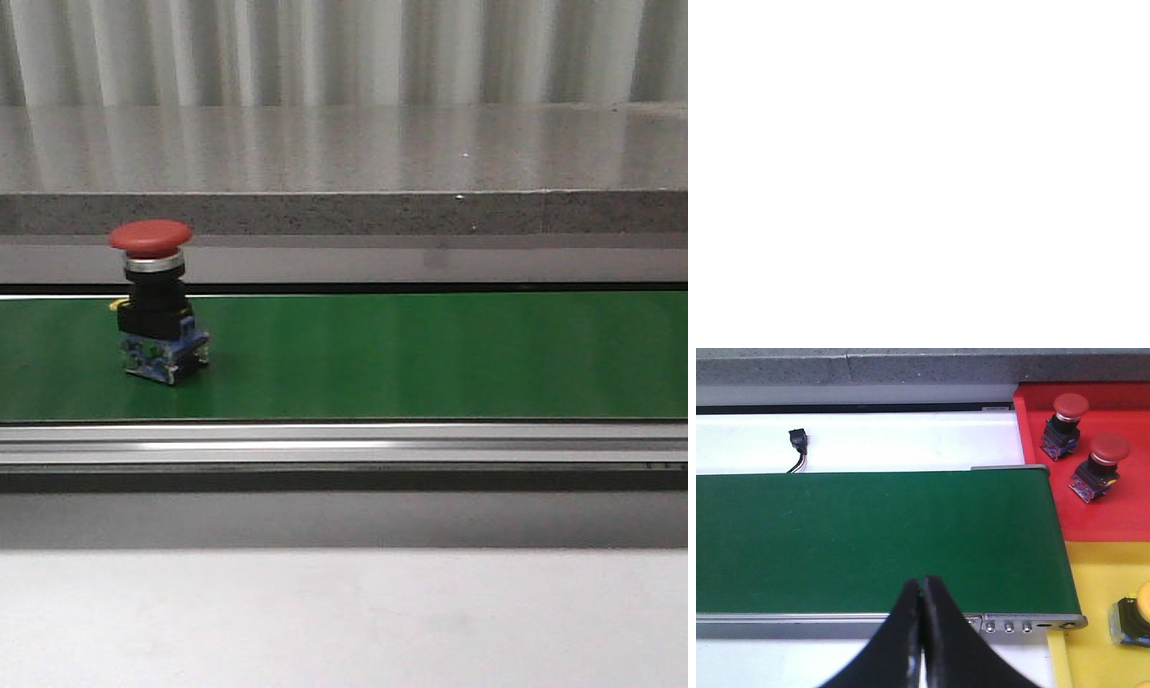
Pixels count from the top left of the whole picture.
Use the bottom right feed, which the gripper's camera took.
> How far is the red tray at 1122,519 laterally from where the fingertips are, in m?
Right: 0.218 meters.
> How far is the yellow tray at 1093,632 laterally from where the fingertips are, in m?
Right: 0.154 meters.
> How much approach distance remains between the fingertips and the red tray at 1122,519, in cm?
Around 26.5 centimeters.
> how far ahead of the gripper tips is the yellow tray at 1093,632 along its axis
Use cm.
Around 16.6 centimeters.
